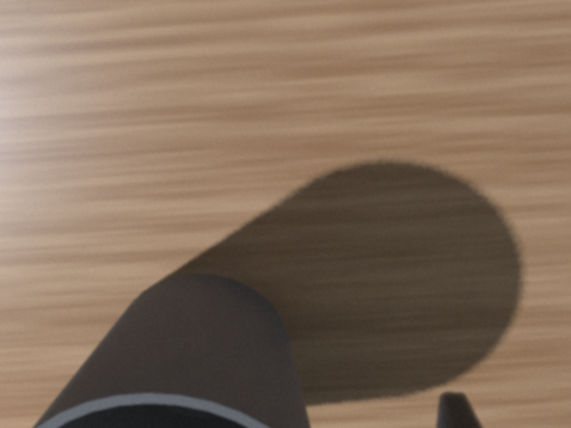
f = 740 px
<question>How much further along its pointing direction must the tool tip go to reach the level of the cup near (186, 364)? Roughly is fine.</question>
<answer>8 cm more.</answer>
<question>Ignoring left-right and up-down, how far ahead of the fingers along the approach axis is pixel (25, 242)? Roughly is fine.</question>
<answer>14 cm ahead.</answer>
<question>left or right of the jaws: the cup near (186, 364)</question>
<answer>Left, no doubt.</answer>
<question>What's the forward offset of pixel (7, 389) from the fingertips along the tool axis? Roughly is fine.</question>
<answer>That'd be 15 cm.</answer>
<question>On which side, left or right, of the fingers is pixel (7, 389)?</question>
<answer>It's left for pixel (7, 389).</answer>
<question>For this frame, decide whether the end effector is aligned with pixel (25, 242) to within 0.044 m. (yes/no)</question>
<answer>No.</answer>
